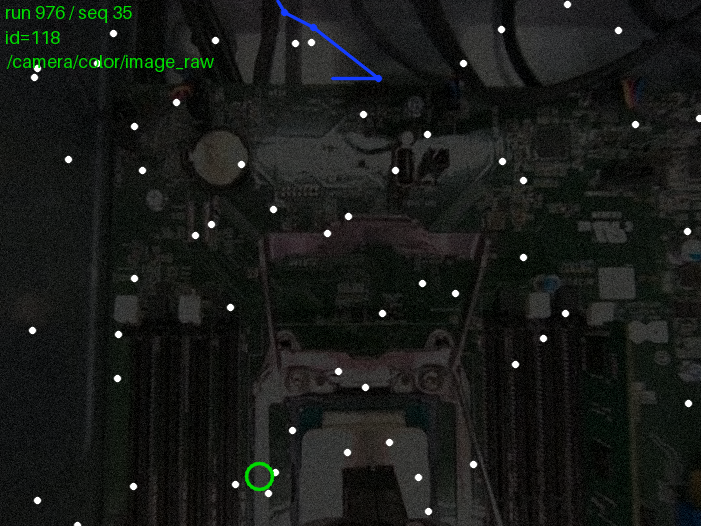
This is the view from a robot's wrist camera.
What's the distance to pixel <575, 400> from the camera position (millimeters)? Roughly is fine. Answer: The distance from the camera to pixel <575, 400> is 182 mm.
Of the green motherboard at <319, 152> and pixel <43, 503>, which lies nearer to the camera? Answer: From the camera's viewpoint, the closer of the green motherboard at <319, 152> and pixel <43, 503> is pixel <43, 503>.
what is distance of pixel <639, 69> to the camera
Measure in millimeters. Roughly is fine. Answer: Pixel <639, 69> appears at a camera distance of 216 mm.
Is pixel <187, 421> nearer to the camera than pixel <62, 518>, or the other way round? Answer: Pixel <62, 518> and pixel <187, 421> differ in depth, and the closer of them is pixel <62, 518>.
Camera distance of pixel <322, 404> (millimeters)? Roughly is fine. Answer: From the look of it, pixel <322, 404> is 178 mm from the camera.
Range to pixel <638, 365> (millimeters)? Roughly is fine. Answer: From the lens, pixel <638, 365> is about 190 mm away.
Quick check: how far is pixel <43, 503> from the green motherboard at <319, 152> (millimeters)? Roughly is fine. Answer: Pixel <43, 503> and the green motherboard at <319, 152> are 142 mm apart.
